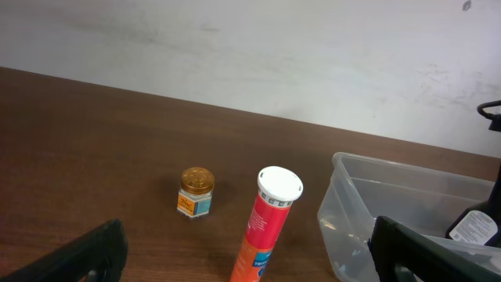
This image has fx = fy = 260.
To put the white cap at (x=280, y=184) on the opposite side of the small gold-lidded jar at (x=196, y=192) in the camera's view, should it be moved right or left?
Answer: left
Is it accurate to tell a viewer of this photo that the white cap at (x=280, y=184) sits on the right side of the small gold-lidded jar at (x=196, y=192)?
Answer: yes
